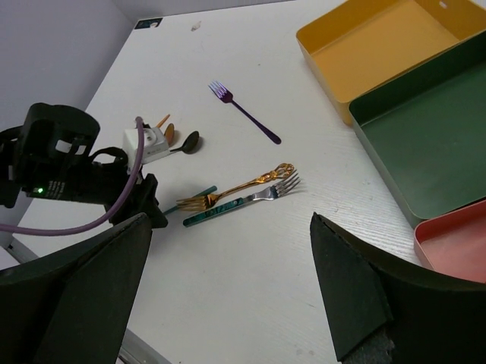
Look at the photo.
[INFO] the gold fork near (201, 202) offset from gripper (L/R): 3in left.
[INFO] forward gap from the fingertips along the tool axis to the green-handled fork near (281, 189): 8in.
[INFO] the gold fork near (201, 202) approach-axis distance ahead of gripper: 9in.
